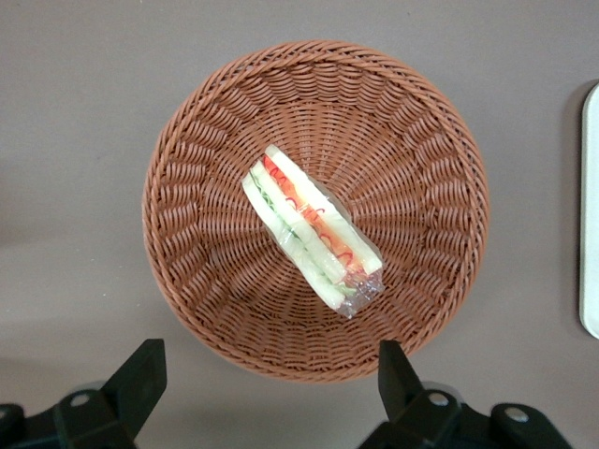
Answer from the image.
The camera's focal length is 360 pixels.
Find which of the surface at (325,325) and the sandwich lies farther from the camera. The surface at (325,325).
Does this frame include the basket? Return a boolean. True
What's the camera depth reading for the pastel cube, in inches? Not found.
